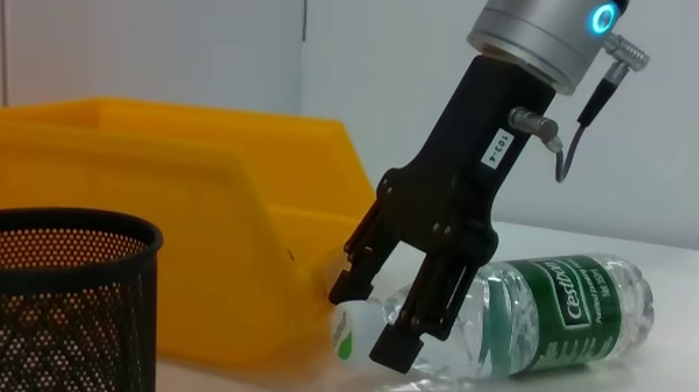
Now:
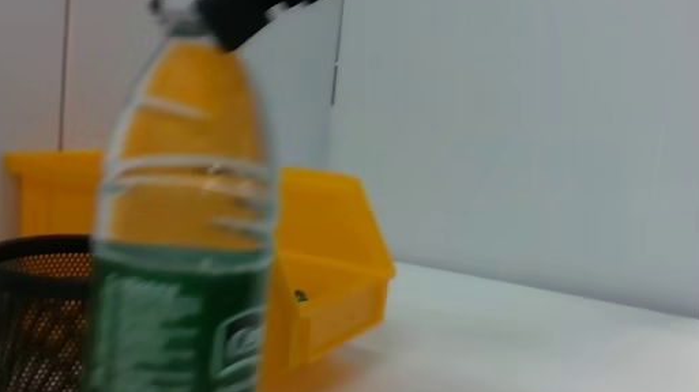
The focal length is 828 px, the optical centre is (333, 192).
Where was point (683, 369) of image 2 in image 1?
[697, 306]
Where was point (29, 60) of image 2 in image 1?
out of view
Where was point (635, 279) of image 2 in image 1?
[634, 211]
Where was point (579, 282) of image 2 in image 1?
[576, 216]
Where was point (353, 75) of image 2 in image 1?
[327, 8]
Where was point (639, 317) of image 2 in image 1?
[642, 251]
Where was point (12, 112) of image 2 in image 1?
out of view
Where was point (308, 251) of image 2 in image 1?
[294, 204]
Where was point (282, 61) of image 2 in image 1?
out of view
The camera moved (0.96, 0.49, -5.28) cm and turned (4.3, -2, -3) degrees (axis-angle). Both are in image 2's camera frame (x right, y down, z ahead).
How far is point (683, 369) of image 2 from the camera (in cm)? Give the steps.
Same point in image 1: (697, 306)
Lens distortion: small
Corrected for the turn = (697, 306) rotated by (-4.3, 2, 3) degrees = (729, 393)
Disparity in x = 729 - 683 = 46 px
Pixels from centre = 729 - 333 = 396 px
Depth = (focal length × move right - pixels from centre × move ahead) / disparity = (828 × 0.96 - 396 × (-5.28)) / 46 = (794.88 - (-2090.88)) / 46 = 2885.76 / 46 = 62.7 cm
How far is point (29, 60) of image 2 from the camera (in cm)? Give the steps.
Same point in image 1: out of view, so can't triangulate
Depth ≈ 53.2 cm
